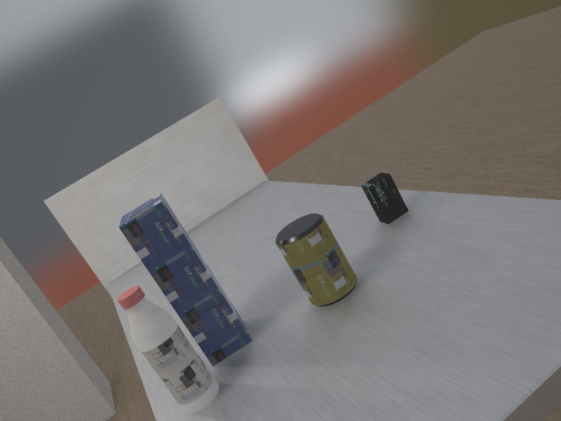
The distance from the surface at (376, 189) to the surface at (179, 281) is 344 mm.
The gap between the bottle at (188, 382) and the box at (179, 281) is 37 mm.
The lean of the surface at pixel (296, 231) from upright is 89°.
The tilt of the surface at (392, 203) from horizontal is 90°.
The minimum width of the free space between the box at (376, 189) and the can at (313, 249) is 137 mm.
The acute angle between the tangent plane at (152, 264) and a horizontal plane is 90°.
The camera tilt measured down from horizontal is 15°.
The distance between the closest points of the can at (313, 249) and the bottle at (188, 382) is 165 mm.
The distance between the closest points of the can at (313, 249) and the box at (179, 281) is 97 mm.
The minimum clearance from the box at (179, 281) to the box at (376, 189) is 277 mm.
